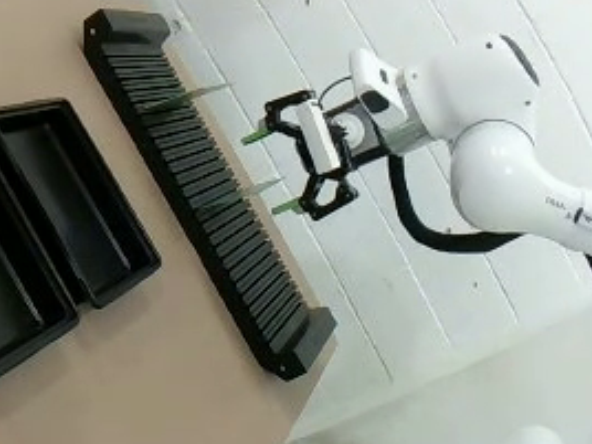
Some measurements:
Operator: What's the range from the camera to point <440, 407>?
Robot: The camera is 210cm from point <440, 407>.
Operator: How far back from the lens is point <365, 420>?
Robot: It's about 218cm away.
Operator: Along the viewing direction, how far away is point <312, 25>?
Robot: 207cm.
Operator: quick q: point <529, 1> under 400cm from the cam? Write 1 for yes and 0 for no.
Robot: 1
